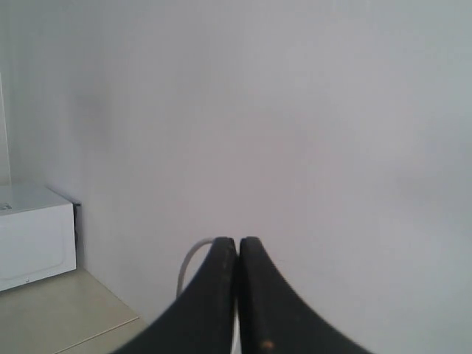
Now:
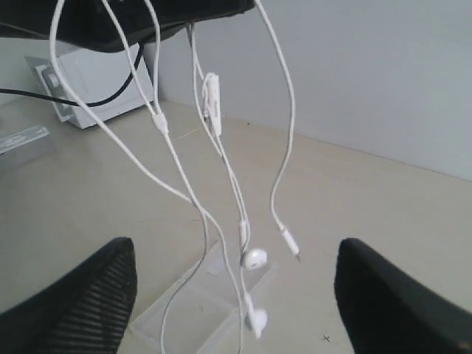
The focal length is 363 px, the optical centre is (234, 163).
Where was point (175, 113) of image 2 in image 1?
[86, 298]
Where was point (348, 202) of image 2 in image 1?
out of view
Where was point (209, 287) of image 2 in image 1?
out of view
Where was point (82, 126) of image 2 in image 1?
out of view
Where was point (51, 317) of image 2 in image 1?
on the gripper
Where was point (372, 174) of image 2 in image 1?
out of view
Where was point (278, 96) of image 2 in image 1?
hidden
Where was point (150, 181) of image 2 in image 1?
out of view
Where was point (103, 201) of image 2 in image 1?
out of view
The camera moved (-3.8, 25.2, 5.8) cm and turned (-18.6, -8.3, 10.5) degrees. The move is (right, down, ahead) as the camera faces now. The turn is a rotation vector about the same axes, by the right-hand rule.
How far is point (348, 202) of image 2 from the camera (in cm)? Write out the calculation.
Same point in image 1: out of view, so can't triangulate
Depth ≈ 63.4 cm
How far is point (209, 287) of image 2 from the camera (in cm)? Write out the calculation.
Same point in image 1: out of view, so can't triangulate
Depth ≈ 52.7 cm
